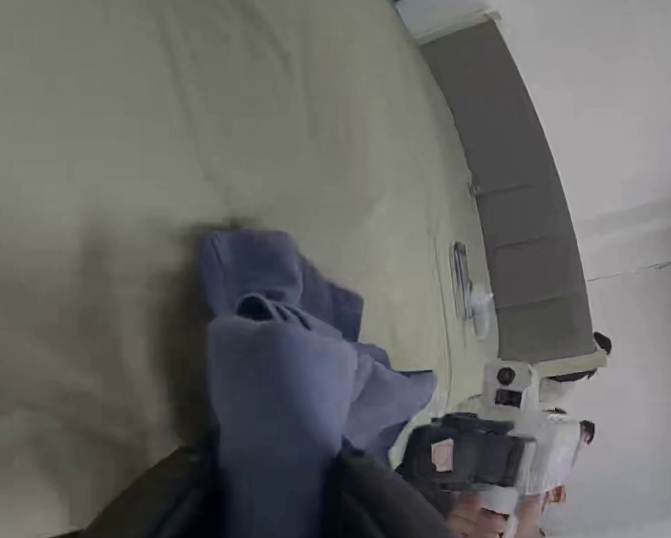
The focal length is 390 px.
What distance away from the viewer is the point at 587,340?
92.3 cm

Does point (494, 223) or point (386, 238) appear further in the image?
point (494, 223)

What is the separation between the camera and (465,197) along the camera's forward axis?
3.164ft

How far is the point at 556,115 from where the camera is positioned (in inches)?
74.61

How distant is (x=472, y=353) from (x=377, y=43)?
2.016 feet

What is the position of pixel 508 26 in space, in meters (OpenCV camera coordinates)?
(0.714, -0.942, 1.258)

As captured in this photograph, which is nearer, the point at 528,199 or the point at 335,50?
the point at 335,50

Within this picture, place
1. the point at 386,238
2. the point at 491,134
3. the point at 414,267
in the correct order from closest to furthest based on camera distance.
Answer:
the point at 386,238, the point at 414,267, the point at 491,134

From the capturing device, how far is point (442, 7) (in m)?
1.16

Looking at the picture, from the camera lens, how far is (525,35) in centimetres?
130.7

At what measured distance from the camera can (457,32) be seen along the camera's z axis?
118.2 cm

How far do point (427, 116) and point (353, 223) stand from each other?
0.62 m

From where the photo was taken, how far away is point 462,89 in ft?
3.76

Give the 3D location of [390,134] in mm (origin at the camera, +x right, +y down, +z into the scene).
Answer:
(73, -170, 475)

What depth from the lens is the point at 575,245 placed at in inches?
37.79

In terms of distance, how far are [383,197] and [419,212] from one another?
6.41 inches

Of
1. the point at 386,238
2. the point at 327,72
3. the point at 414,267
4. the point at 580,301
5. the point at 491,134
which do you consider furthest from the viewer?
the point at 491,134

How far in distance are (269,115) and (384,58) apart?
45.8 centimetres

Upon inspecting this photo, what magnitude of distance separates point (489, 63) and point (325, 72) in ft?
3.58

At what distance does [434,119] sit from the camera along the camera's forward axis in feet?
2.92

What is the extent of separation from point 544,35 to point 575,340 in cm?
123.2

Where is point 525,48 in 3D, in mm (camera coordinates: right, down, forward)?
(852, -932, 1391)

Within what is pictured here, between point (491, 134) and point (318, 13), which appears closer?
point (318, 13)
